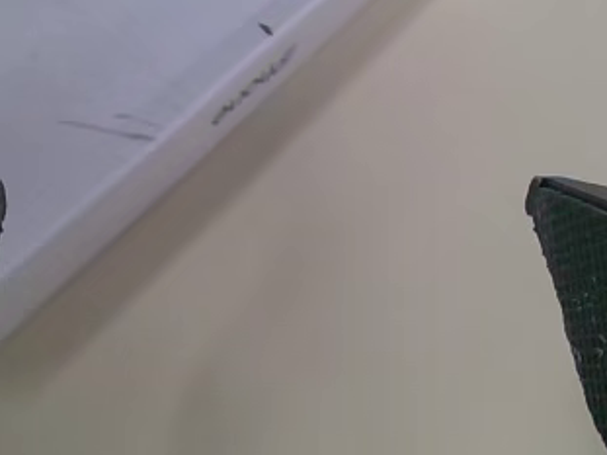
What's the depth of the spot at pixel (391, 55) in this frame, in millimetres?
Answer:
About 220 mm from the camera.
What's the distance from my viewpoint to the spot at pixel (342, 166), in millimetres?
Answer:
Approximately 197 mm.
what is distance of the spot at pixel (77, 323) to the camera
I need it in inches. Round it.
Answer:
About 6 in.
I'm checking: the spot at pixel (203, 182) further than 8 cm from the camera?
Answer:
yes
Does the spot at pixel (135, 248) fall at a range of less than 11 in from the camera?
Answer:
yes
